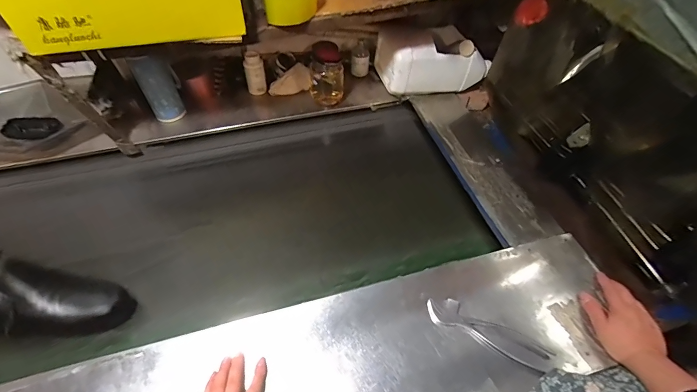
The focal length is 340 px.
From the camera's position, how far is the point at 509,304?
58.3 centimetres

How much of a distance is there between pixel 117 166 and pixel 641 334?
105.8 centimetres

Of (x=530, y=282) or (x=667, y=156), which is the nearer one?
(x=530, y=282)

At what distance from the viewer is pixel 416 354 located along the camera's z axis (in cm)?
53.2

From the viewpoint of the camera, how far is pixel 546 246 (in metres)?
0.662

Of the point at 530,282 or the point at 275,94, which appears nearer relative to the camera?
the point at 530,282

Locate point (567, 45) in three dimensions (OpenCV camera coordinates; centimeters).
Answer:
(46.5, -31.9, 71.7)

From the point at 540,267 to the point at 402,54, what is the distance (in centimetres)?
56.5

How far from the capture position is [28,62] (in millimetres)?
566

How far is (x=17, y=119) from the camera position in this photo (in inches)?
30.75

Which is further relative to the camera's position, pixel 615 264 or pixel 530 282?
pixel 615 264

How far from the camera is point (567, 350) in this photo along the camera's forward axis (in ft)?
1.773

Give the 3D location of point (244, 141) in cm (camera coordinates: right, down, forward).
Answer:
(-26.1, -13.7, 85.1)

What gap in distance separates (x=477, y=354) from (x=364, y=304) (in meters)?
0.193

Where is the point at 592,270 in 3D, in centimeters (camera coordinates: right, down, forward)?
(45.4, 13.8, 63.1)

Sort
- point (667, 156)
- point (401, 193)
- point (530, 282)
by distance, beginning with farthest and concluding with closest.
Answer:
point (667, 156), point (401, 193), point (530, 282)

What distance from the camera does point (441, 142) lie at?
0.832 meters

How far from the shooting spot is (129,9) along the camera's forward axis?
52.2 cm

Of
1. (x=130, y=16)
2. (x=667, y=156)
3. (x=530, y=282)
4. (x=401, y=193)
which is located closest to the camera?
(x=130, y=16)

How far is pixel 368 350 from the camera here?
53.1 centimetres

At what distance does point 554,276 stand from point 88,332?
0.825 meters

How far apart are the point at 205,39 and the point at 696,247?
1082 mm

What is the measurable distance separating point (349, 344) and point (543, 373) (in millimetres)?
295
